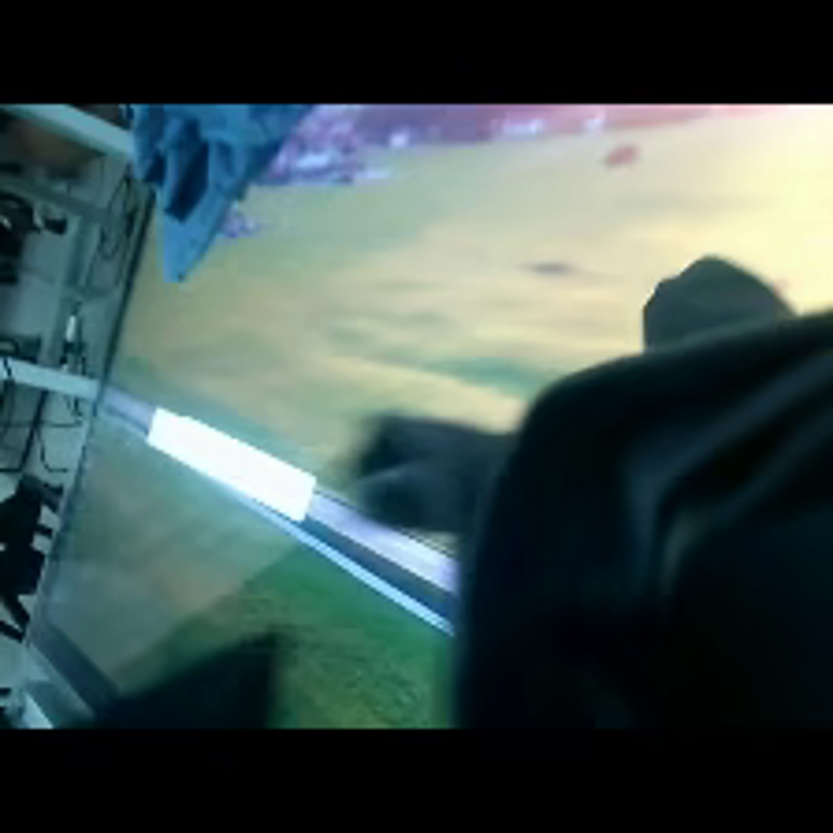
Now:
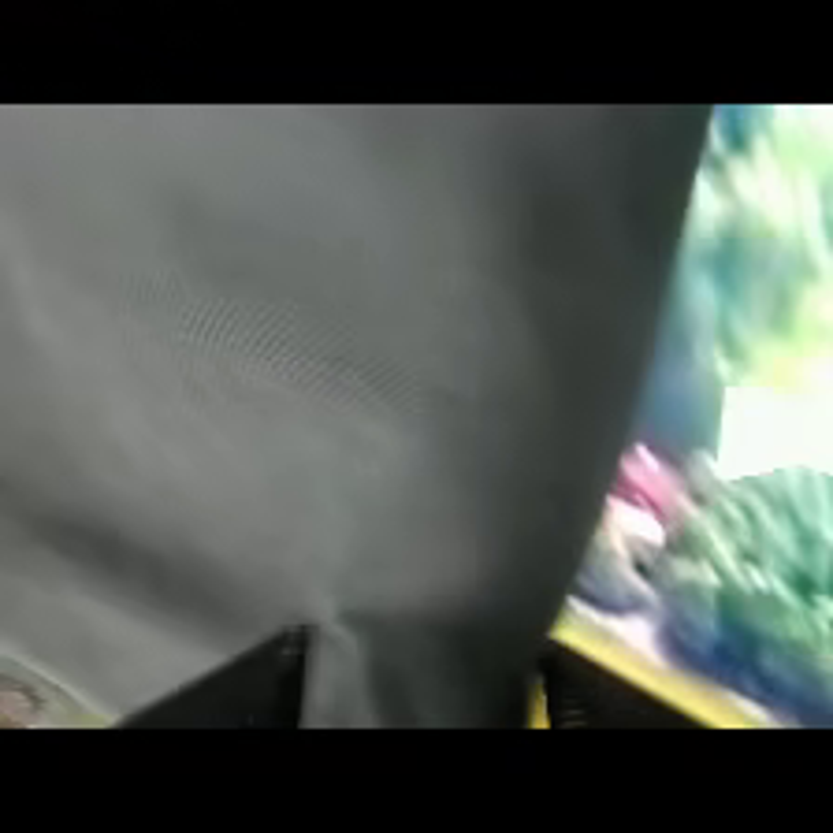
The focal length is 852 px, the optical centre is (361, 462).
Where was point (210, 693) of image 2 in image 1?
on the gripper
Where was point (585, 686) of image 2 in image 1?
on the gripper
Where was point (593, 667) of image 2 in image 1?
on the gripper
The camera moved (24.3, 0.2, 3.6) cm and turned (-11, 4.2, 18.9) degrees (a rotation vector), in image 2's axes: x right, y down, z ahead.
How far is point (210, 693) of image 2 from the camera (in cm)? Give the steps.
Same point in image 1: it moves with the camera, so can't triangulate
Depth ≈ 15.0 cm
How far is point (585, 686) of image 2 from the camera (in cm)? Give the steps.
Same point in image 1: it moves with the camera, so can't triangulate
Depth ≈ 15.6 cm
